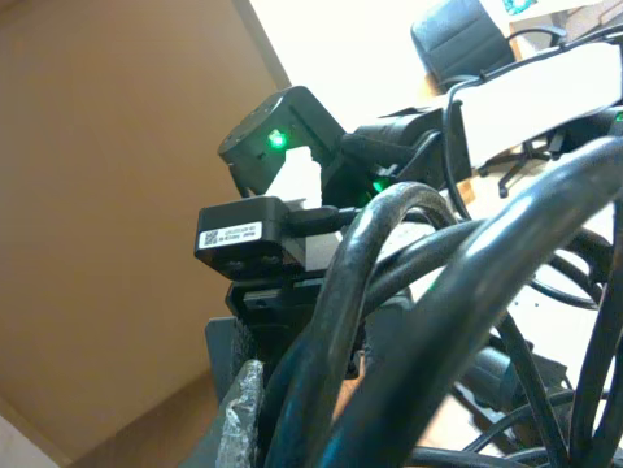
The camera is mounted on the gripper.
Is the point at (439, 22) or is the point at (47, 96) the farther one from the camera? Answer in a sentence.
Answer: It would be the point at (439, 22).
Hey, which is nearer the camera, the point at (386, 103) or the point at (293, 286)? Tell me briefly.
Answer: Closer: the point at (293, 286)
Identify whichever of the point at (364, 26) and the point at (531, 95) lies farther from the camera. Answer in a sentence.
Answer: The point at (364, 26) is further.
Where along the depth axis is the point at (79, 138), counting from the camera? Answer in a sentence.
Answer: I'd estimate 29.0 inches.
How long would a straight line from the point at (79, 138) to the point at (293, 286) be? Tell me briefly.
Answer: Roughly 27.1 inches in a straight line.
